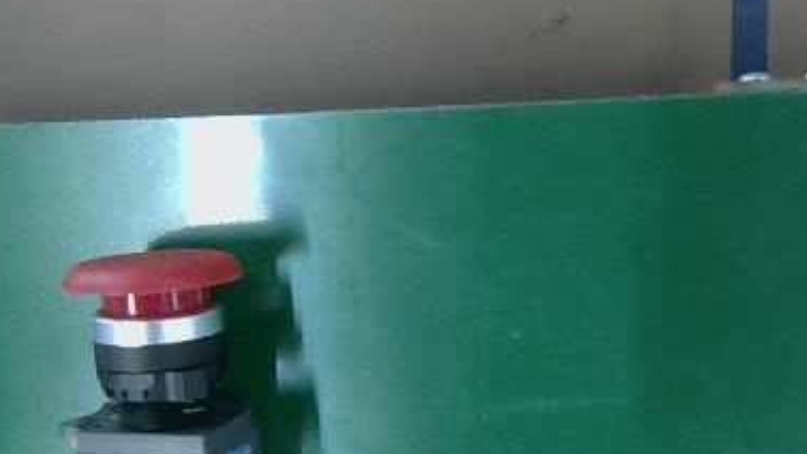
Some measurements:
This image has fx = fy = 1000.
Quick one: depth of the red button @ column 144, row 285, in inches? 8.8 in
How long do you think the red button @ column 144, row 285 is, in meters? 0.036 m
